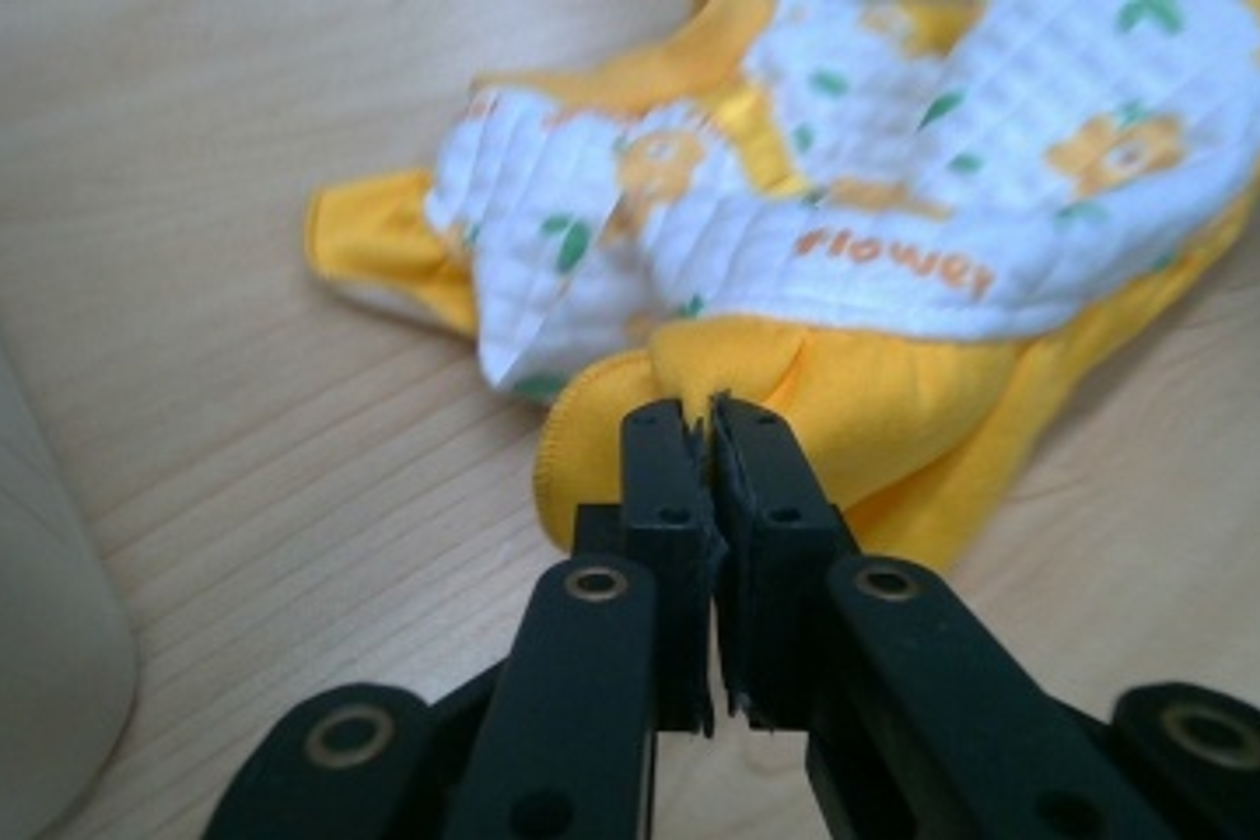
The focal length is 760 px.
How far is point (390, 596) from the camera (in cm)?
17.2
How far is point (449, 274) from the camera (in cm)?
20.6
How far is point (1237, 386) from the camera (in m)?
0.229
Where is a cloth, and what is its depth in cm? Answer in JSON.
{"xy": [862, 201], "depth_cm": 17.6}
